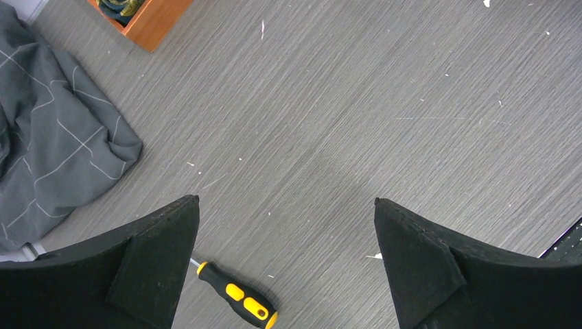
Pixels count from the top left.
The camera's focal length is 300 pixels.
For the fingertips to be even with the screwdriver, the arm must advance 0.2in.
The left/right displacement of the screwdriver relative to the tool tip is 1.6in left.
